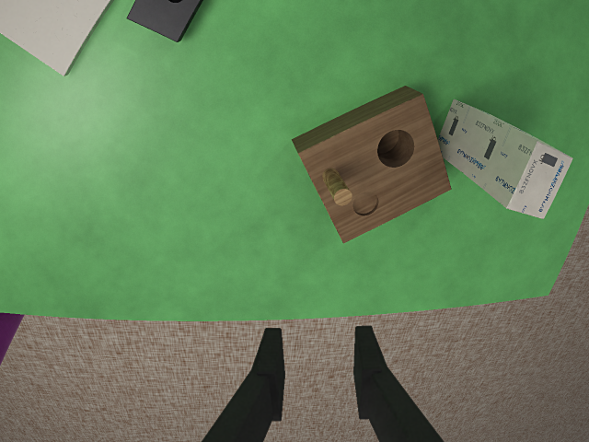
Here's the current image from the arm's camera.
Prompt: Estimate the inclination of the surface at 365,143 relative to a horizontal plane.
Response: 0 degrees

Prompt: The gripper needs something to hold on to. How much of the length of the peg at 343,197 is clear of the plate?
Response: 3.7 centimeters

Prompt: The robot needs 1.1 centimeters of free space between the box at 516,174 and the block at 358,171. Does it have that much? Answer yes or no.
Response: no

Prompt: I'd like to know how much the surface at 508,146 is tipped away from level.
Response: 90 degrees

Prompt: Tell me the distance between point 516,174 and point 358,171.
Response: 11.7 centimeters

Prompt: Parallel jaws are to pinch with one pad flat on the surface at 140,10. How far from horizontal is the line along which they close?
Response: 90 degrees

